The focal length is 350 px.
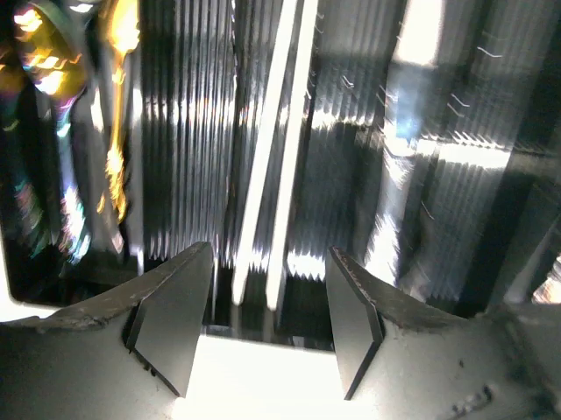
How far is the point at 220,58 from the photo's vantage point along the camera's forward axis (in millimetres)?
198

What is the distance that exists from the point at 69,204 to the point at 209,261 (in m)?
0.145

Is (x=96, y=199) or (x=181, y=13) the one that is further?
(x=96, y=199)

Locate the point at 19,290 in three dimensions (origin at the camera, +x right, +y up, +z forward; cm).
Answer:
(-16.4, -4.9, 21.4)

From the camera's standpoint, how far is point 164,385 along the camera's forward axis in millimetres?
93

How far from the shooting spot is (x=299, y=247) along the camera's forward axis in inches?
9.29

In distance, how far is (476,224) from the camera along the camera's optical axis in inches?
8.80

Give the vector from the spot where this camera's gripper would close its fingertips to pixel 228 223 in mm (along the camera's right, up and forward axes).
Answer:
(-29, 10, 84)

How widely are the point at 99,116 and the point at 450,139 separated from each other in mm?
216

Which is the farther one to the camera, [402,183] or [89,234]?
[89,234]

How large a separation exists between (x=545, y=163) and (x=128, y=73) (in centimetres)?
25.7

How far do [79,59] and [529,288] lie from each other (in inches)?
12.88

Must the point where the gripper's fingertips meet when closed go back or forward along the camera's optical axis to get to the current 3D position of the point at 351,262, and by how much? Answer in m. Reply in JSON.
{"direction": "back", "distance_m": 0.032}

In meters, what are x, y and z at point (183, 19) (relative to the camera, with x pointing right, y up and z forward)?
(-0.055, 0.110, 0.193)

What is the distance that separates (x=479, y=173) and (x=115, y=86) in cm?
23.0

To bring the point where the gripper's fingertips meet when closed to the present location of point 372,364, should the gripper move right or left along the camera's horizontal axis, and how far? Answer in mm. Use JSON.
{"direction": "right", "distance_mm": 25}

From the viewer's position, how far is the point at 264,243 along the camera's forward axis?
0.236m

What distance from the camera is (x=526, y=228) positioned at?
0.222m

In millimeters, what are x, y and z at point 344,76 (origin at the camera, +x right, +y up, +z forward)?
(37, 79, 199)

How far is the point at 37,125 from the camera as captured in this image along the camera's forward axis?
0.211 m

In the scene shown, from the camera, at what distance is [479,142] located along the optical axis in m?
0.205

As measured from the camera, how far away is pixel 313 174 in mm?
219

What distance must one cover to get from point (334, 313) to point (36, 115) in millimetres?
214

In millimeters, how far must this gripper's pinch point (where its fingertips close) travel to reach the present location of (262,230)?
84

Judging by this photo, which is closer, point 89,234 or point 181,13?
point 181,13
